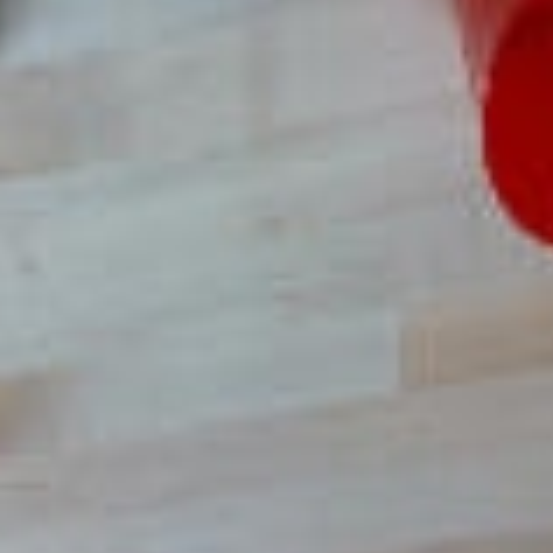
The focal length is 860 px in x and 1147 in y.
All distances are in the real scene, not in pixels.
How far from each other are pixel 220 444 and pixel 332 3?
0.163 m

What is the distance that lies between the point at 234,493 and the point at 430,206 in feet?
0.459

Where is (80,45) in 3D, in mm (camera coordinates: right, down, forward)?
(-75, -66, 324)

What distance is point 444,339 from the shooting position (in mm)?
388

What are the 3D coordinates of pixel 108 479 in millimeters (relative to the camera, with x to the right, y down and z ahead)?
(-79, 71, 407)

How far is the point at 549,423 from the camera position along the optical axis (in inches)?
16.09

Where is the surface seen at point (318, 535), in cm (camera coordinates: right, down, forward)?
(2.0, 9.4, 42.8)

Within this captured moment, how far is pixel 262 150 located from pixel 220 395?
9.3 centimetres

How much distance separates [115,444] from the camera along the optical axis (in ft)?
1.310

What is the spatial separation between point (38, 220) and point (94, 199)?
0.97 inches

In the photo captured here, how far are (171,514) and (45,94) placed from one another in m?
0.168

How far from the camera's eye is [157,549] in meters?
0.425

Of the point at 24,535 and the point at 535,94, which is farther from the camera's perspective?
the point at 24,535

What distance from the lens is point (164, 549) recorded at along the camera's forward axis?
426mm

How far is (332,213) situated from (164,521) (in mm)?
145

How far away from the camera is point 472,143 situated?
13.84 inches

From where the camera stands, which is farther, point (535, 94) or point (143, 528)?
point (143, 528)

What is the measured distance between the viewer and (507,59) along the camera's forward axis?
32.1cm

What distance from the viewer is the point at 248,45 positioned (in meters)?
0.329

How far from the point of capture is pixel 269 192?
0.354 meters
